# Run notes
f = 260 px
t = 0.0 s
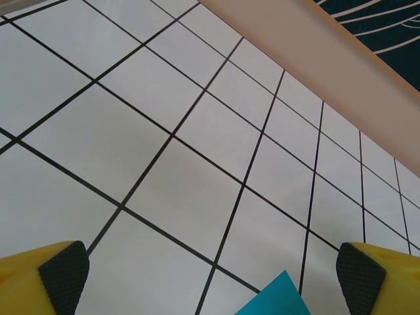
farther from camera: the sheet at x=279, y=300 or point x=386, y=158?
point x=386, y=158
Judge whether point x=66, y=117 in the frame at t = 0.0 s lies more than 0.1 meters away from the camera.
yes
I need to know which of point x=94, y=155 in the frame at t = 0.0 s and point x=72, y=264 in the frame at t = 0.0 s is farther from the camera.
point x=94, y=155 in the frame at t = 0.0 s
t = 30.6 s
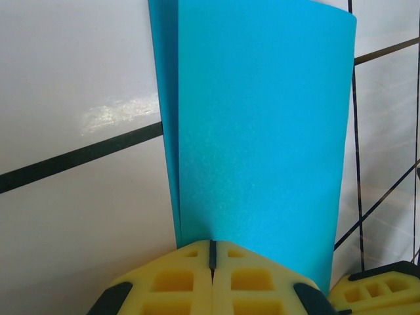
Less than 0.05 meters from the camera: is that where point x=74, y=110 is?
no
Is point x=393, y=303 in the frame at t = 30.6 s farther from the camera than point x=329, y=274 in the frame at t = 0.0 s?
no
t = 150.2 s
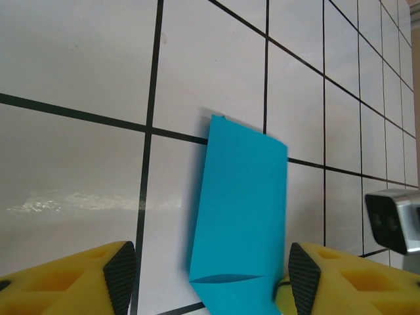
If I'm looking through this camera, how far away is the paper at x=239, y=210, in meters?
roughly 0.181 meters
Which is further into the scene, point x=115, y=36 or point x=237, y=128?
point x=237, y=128
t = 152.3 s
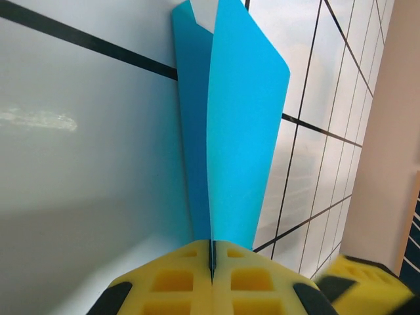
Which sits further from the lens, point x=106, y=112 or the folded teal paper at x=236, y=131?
the folded teal paper at x=236, y=131
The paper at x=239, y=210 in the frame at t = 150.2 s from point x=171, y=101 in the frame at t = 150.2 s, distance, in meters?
roughly 0.087 meters
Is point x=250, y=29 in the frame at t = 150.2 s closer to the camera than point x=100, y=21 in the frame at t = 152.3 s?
no
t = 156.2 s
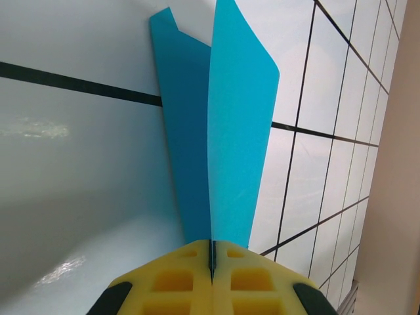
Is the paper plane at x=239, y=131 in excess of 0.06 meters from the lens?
yes
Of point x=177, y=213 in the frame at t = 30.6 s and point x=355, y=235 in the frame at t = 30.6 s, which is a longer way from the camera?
point x=355, y=235 in the frame at t = 30.6 s
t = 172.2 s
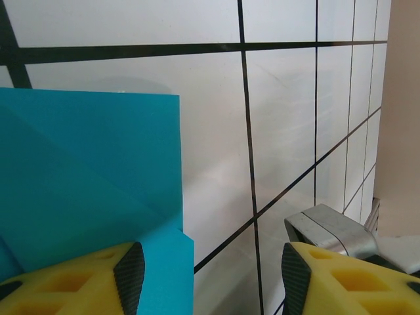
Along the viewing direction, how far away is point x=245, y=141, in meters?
roughly 0.145 meters
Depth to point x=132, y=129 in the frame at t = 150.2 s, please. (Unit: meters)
roughly 0.136 meters
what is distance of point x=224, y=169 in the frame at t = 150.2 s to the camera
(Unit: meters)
roughly 0.174 meters
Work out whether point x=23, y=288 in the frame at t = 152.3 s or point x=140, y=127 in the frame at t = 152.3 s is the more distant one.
point x=140, y=127 in the frame at t = 152.3 s
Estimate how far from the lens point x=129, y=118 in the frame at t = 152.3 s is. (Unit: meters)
roughly 0.087 meters
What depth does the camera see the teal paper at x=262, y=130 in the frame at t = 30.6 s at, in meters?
roughly 0.102 meters
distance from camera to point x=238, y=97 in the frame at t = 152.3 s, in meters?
roughly 0.128 meters
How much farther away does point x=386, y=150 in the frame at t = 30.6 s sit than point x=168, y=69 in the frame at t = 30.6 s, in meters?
roughly 0.102 meters
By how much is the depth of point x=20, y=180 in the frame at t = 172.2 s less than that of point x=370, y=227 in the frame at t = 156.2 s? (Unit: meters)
0.493 meters
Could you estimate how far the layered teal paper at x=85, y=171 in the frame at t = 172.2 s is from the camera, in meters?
roughly 0.079 meters
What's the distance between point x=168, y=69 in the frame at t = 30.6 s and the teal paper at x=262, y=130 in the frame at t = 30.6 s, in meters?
roughly 0.045 meters
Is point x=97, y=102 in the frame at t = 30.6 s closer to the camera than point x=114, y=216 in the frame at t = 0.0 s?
yes
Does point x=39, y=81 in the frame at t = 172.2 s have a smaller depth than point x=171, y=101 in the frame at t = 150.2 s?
yes
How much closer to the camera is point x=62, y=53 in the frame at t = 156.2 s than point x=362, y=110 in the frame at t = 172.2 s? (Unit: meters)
0.259 meters
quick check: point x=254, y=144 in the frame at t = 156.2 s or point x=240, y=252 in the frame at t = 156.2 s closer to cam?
point x=240, y=252 in the frame at t = 156.2 s
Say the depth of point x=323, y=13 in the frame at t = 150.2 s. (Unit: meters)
roughly 0.290 meters
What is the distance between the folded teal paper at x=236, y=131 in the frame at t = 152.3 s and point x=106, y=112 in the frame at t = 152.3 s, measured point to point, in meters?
roughly 0.070 meters
